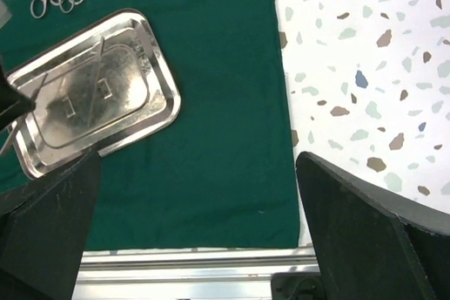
(1) What distance is the tray located at (x=108, y=98) from the camera at? Spell it out.
Solution: Forty-six centimetres
(2) The gripper must shift which way to line up with the cloth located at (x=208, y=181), left or right?
Solution: Right
(3) Approach-axis distance from fingertips to the cloth, please. Spell it out.
Solution: Thirteen centimetres
(4) How far should you strafe to line up with the tray located at (x=108, y=98)? Spell it out.
Solution: Twelve centimetres to the left
